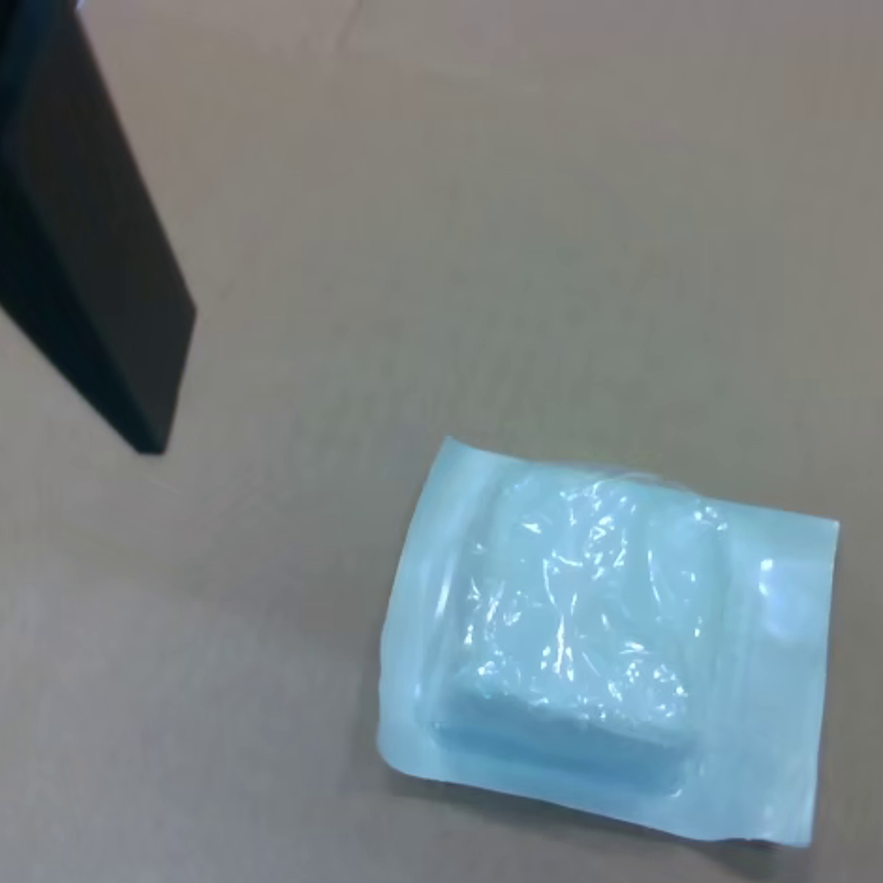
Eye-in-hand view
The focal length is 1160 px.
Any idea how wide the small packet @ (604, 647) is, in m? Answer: 0.088 m.
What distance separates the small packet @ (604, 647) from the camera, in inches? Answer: 8.2 in.
